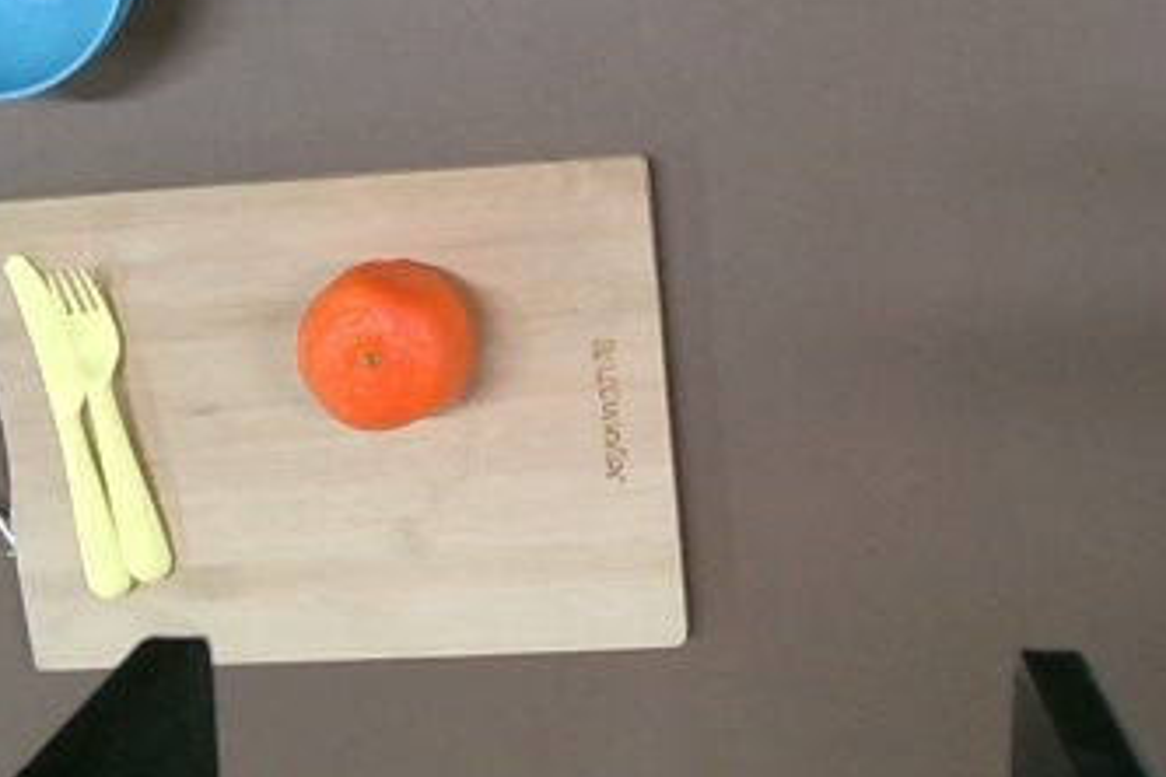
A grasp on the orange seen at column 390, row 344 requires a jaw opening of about 7.5cm.
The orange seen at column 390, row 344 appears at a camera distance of 57.7cm.
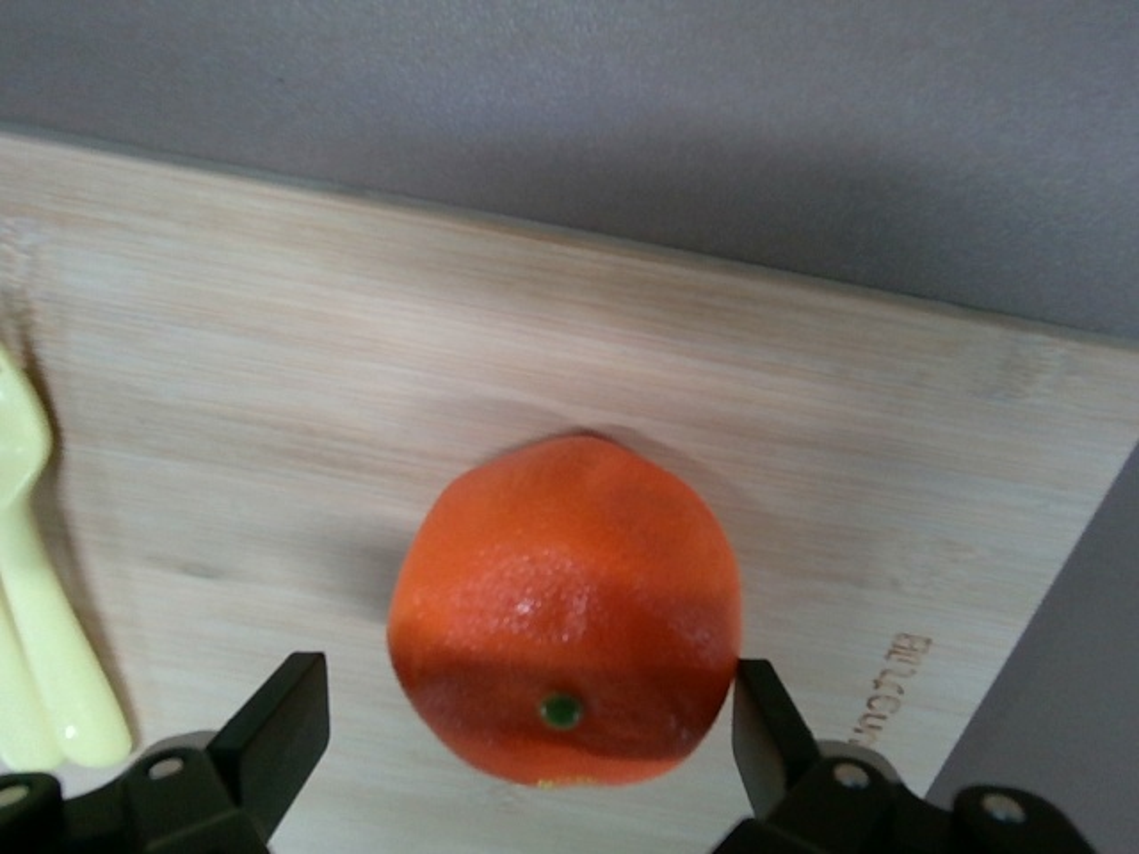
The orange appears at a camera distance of 12.6cm.
